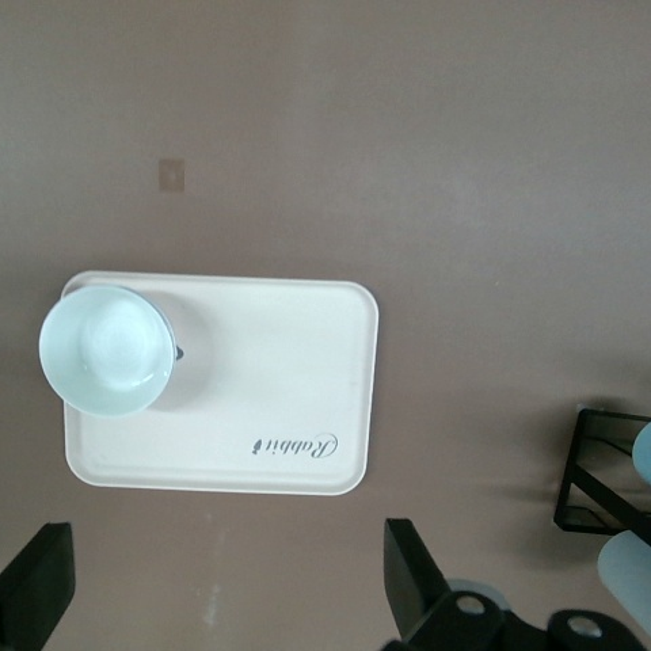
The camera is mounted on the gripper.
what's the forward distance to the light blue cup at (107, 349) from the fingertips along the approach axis That'd be 13.6 in.
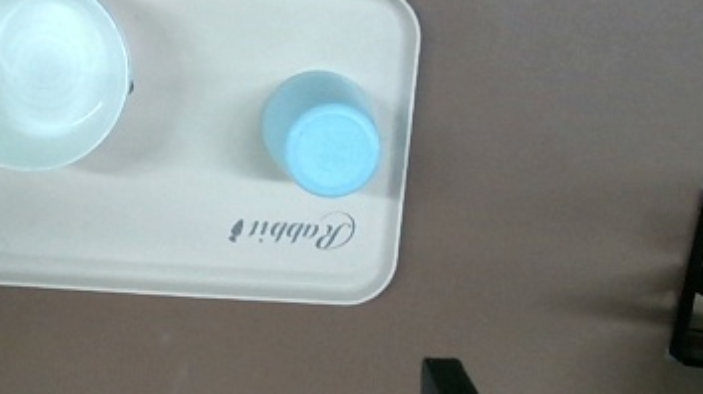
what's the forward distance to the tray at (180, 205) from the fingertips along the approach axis That'd be 14.3 in.
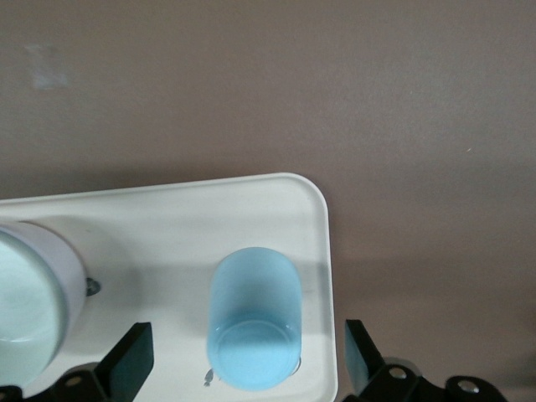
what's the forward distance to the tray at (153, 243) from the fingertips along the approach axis That'd be 3.8 in.
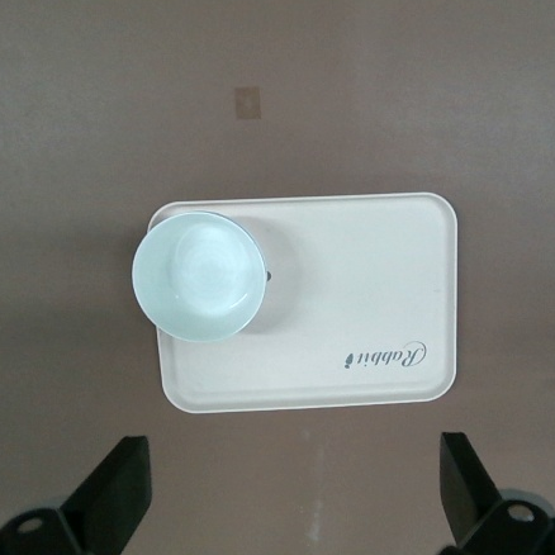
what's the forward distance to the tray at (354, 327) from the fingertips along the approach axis That'd be 13.6 in.
